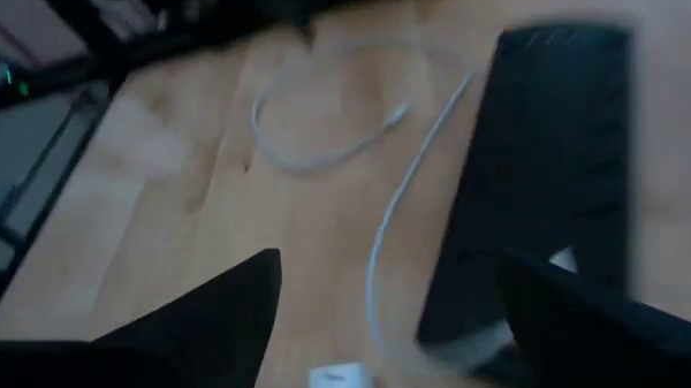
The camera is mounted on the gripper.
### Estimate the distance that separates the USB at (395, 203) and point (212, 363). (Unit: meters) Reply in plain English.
Measured point to point, the USB at (395, 203) and point (212, 363) are 0.221 metres apart.

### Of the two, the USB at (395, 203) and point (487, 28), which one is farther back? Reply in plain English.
Out of the USB at (395, 203) and point (487, 28), the one further from the camera is point (487, 28).

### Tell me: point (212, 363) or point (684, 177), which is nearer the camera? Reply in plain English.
Point (212, 363) and point (684, 177) differ in depth, and the closer of them is point (212, 363).

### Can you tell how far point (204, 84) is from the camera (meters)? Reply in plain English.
The distance between the lens and point (204, 84) is 0.457 metres.

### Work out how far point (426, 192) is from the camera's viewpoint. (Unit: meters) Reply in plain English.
From the lens, point (426, 192) is about 0.274 metres away.

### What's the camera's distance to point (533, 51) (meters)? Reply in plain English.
Looking through the camera, point (533, 51) is about 0.292 metres away.

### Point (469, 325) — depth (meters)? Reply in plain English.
Point (469, 325) lies at roughly 0.188 metres from the camera.

